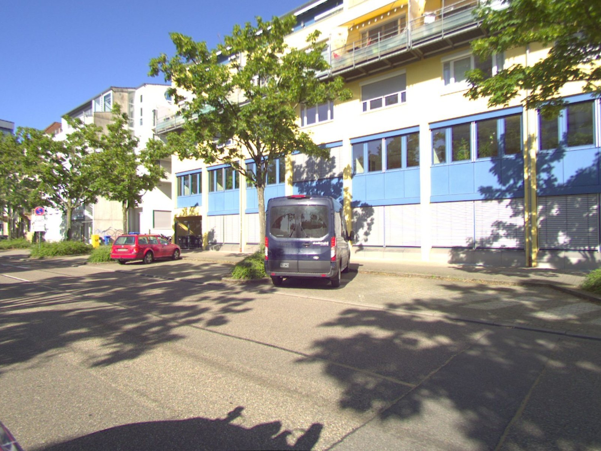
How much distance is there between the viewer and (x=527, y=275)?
1220cm

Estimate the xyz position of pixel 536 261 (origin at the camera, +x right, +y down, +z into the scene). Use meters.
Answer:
(8.81, 1.32, 14.63)

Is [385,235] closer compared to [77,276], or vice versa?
[77,276]

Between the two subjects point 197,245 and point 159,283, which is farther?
point 197,245

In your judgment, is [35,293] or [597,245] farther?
[597,245]

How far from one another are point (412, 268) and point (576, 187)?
627 centimetres

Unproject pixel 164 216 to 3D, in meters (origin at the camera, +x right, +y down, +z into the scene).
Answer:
(-16.16, -1.06, 43.56)

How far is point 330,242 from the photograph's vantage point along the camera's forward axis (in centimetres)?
962

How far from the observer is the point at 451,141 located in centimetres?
1684

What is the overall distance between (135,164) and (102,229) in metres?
23.4

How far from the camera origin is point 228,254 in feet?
80.0

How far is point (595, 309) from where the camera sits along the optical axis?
7738 millimetres

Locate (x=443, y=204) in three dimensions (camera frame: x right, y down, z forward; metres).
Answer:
(6.21, -0.89, 16.87)

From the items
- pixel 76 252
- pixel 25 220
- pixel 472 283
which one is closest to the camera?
pixel 472 283

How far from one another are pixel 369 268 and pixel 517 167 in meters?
7.01

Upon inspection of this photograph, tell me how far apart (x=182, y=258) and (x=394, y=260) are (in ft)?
40.4

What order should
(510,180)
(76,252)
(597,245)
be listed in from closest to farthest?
1. (597,245)
2. (510,180)
3. (76,252)

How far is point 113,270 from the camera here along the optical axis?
627 inches

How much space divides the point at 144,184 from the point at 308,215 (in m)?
14.2

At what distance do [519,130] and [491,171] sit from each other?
1.77 meters

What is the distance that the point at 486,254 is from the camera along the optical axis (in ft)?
51.8

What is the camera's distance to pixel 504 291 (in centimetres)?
999

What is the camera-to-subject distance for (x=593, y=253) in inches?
545
